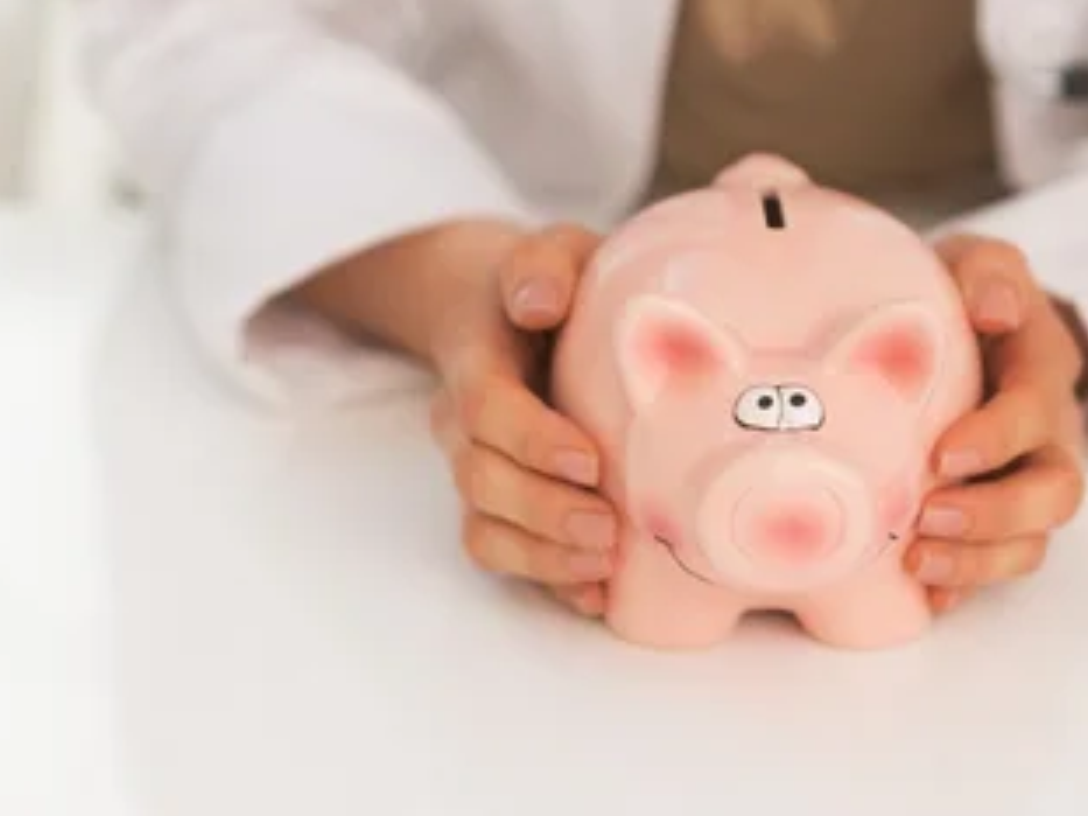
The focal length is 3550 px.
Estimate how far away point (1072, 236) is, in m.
1.080
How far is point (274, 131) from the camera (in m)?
1.105
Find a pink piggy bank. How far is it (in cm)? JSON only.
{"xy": [767, 408], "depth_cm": 88.6}
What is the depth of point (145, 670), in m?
0.931
